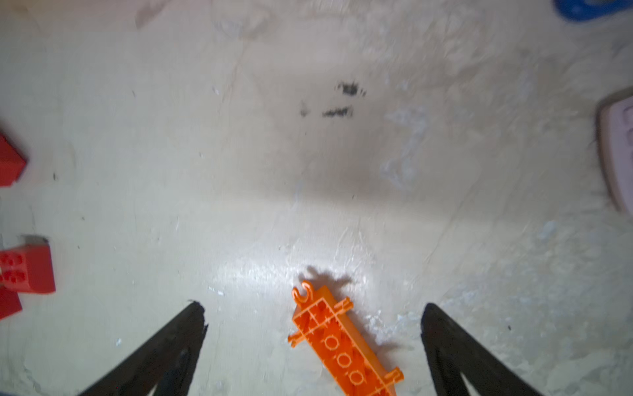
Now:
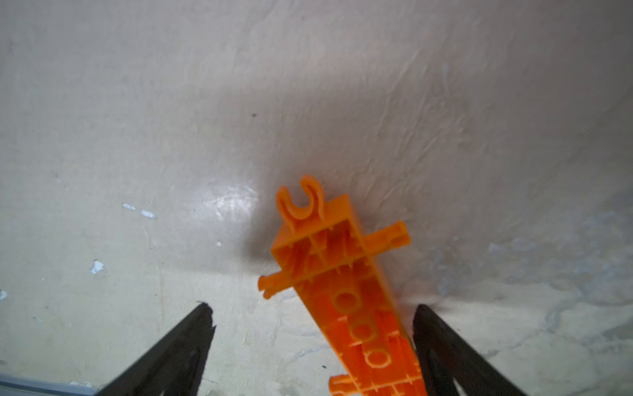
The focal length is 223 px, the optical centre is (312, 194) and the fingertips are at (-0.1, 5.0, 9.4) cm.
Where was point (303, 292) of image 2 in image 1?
[310, 340]
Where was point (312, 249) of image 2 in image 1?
[310, 316]
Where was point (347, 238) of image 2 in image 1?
[325, 308]
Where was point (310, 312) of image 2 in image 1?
[315, 351]
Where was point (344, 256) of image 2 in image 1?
[325, 318]
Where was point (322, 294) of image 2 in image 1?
[319, 340]
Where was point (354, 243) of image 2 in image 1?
[328, 310]
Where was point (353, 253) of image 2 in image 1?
[329, 316]
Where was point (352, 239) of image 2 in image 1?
[327, 309]
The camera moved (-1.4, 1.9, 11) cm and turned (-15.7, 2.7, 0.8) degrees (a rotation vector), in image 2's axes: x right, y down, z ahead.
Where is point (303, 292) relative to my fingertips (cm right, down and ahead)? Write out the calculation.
In image 1: (310, 340)
Lens distortion: small, but non-square pixels can throw off triangulation
Depth by eye ~ 8.2 cm
Right of the camera ~ -0.3 cm
Down from the camera ~ 3.3 cm
From the fingertips = (right, down, depth) - fingertips = (-0.3, 3.3, 8.2) - (-0.1, 5.0, 9.4) = (-0.2, -1.7, -1.2) cm
Is that point where the fingertips would close? no
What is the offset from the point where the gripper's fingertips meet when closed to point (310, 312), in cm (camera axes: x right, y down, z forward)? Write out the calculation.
In image 1: (315, 351)
Lens distortion: small, but non-square pixels can throw off triangulation
Depth by eye ~ 8.3 cm
Right of the camera ~ -0.1 cm
Down from the camera ~ 4.1 cm
From the fingertips = (right, down, depth) - fingertips = (-0.1, 4.1, 8.3) - (-0.1, 5.0, 9.4) = (0.0, -0.9, -1.1) cm
Is that point where the fingertips would close? maybe
